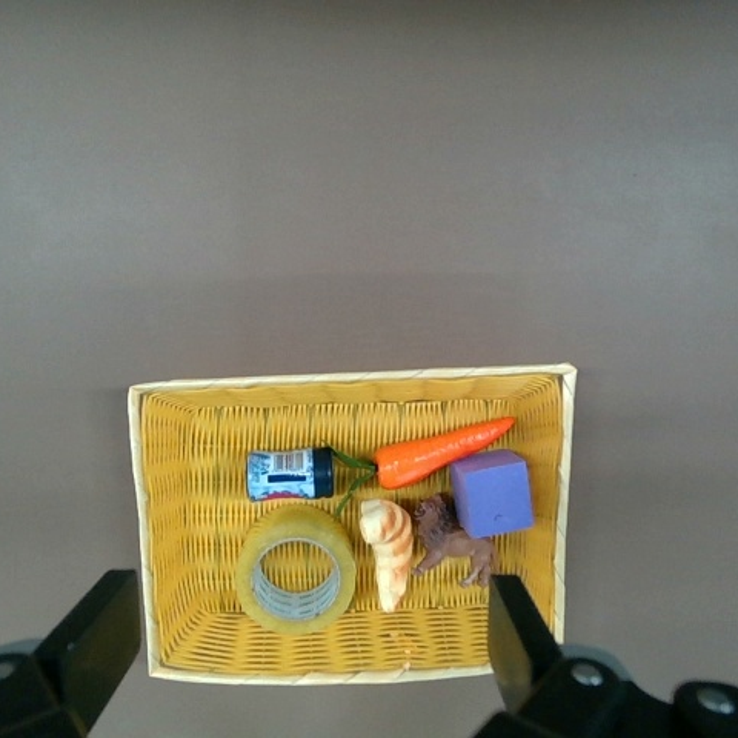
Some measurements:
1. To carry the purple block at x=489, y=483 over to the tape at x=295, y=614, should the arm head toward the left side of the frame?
yes
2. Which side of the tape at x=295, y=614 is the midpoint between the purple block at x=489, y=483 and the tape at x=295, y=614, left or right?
right
